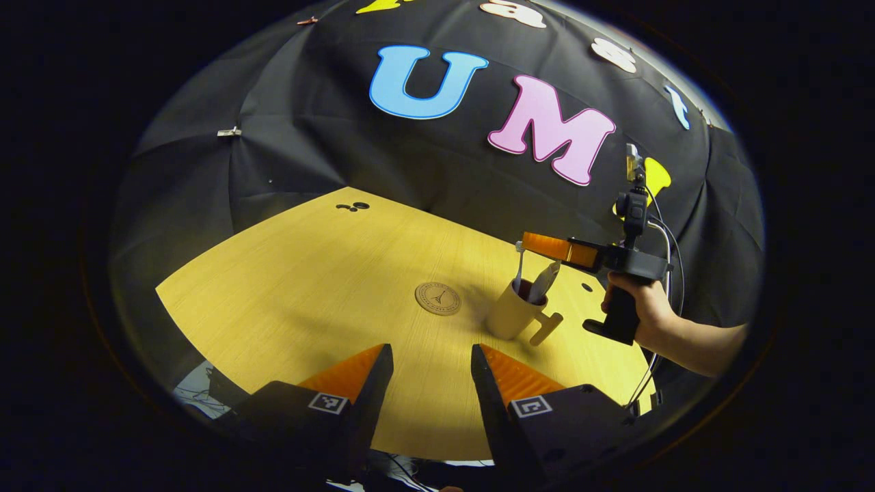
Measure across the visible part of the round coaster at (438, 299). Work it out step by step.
Real size ≈ 9.3 cm
Edge pixels: (415, 298), (461, 298)
Size in the image = 461 − 415 = 46 px
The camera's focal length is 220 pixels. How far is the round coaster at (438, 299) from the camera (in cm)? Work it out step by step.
Distance from the camera = focal length × real size ÷ size in the image = 220 × 9.3 ÷ 46 = 44.5 cm
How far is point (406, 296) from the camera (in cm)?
39.7
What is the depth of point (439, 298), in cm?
42.0
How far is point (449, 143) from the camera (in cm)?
58.0
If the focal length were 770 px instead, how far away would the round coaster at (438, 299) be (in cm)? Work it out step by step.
Distance from the camera = focal length × real size ÷ size in the image = 770 × 9.3 ÷ 46 = 155.7 cm
